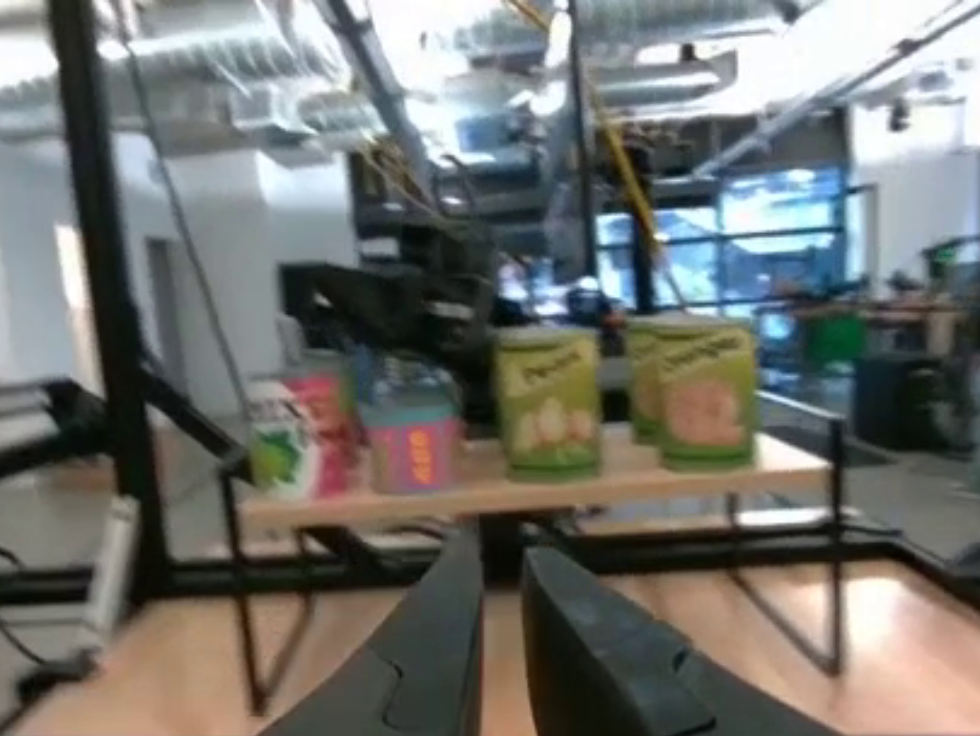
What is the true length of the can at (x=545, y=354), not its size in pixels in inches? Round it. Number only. 4
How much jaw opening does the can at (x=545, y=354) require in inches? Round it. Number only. 3
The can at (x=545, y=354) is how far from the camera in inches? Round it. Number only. 20
